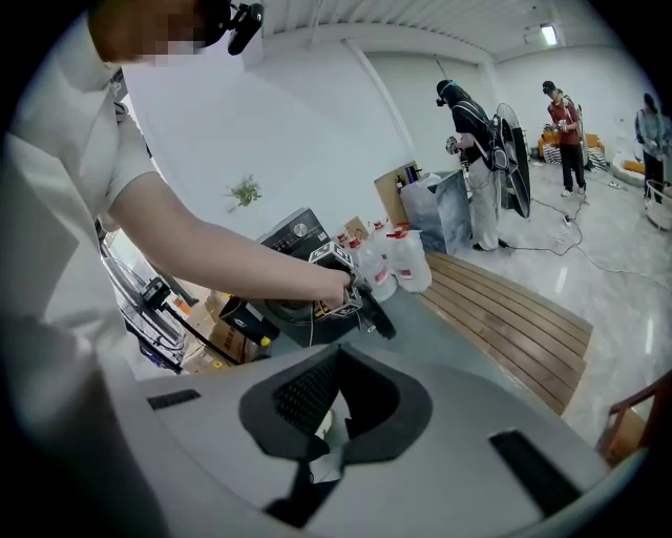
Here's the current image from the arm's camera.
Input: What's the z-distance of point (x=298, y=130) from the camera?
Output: roughly 1.15 metres
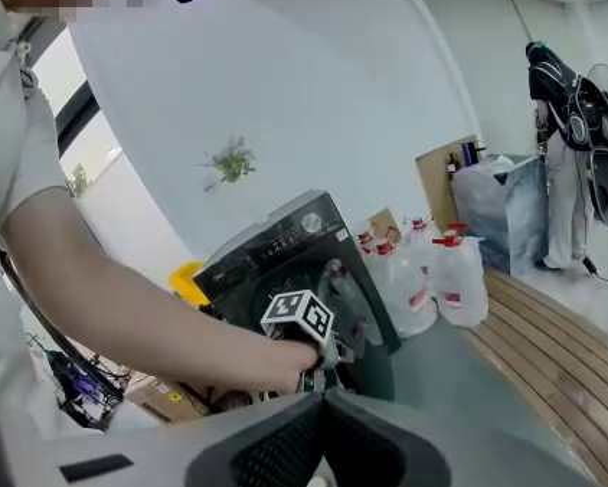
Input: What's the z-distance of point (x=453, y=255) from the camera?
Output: roughly 0.87 metres
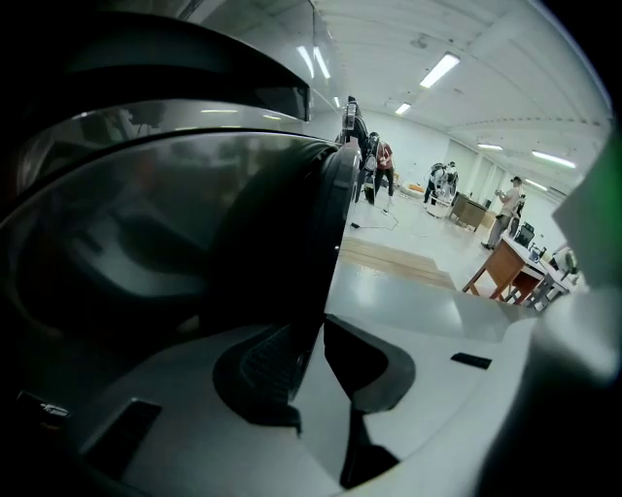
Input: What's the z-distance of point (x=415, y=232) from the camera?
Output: roughly 2.15 metres
